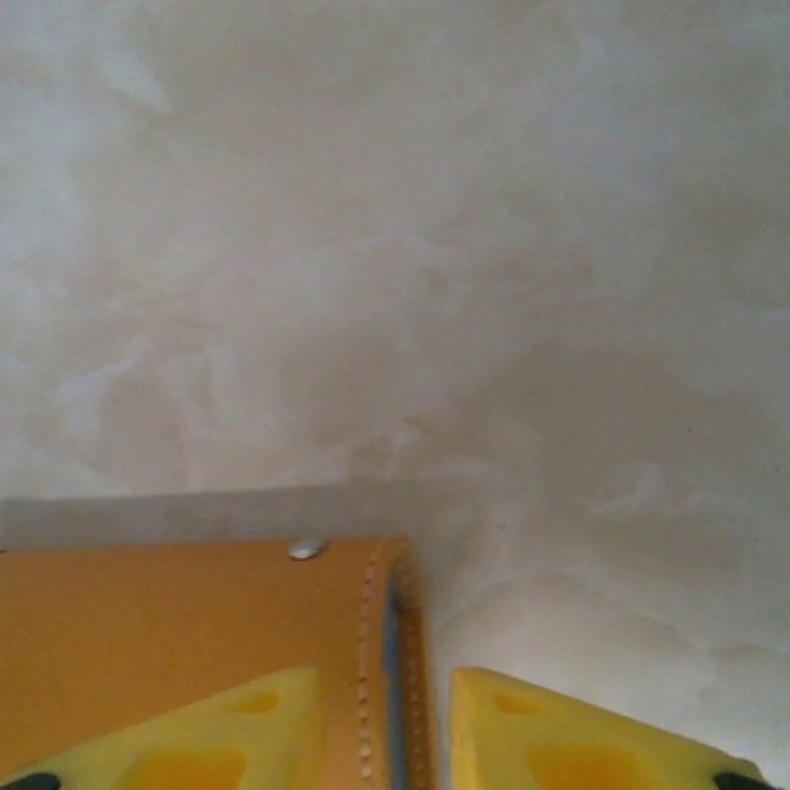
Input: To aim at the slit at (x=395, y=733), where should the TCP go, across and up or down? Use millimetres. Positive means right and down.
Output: (1, 23)
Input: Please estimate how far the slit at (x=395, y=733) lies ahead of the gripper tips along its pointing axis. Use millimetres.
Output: 15
